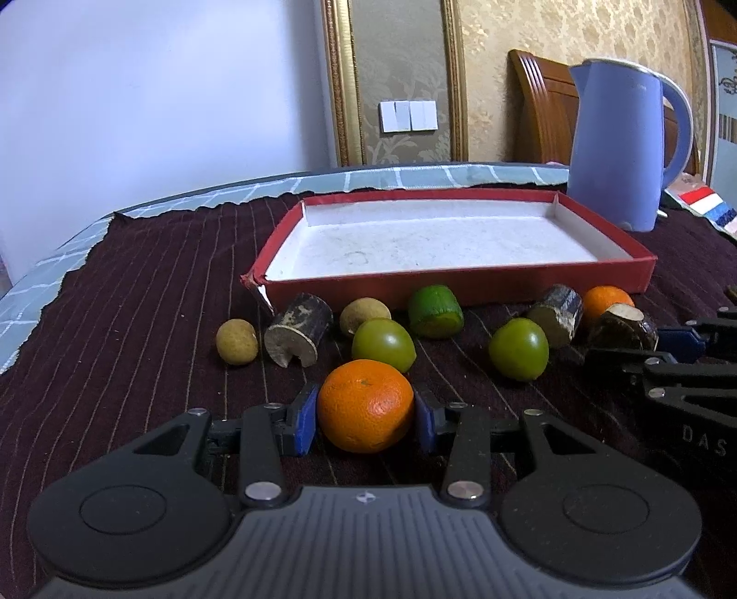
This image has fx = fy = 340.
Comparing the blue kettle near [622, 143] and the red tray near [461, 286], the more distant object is the blue kettle.
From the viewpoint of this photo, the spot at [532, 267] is 21.2 cm away.
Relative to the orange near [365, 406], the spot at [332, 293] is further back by 9.3 cm.
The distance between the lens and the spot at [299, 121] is 87.1 cm.
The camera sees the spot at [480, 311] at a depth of 22.9 cm.
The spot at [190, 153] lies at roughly 82.6 cm from the camera.
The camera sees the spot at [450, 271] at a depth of 21.1 cm.
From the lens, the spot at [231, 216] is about 45.8 cm away.
